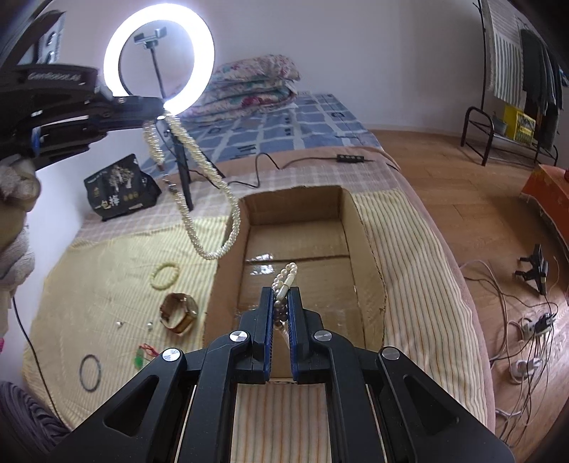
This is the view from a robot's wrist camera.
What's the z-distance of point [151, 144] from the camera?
The distance from the camera to point [151, 144] is 5.7 inches.

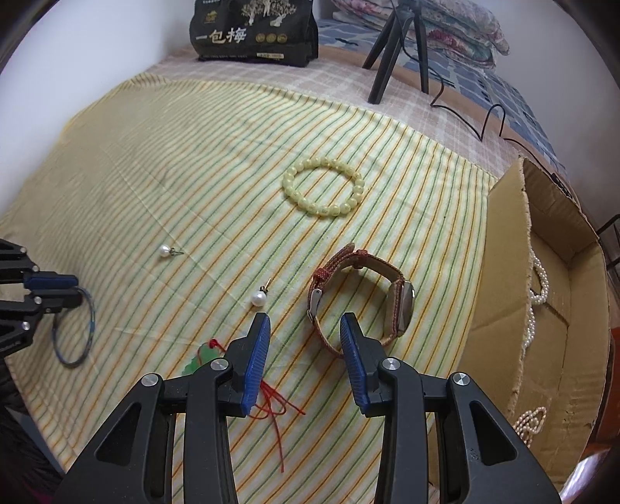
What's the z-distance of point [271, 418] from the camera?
The distance from the camera to point [271, 418] is 4.3 inches.

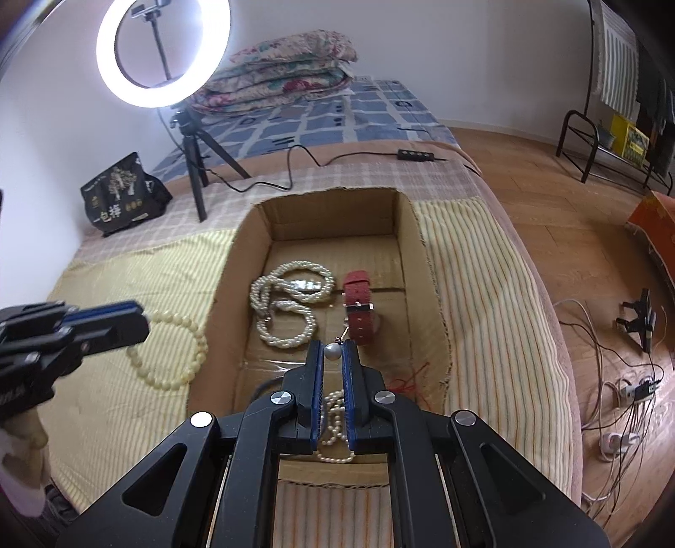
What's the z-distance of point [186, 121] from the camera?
The distance from the camera to point [186, 121] is 12.9 inches.

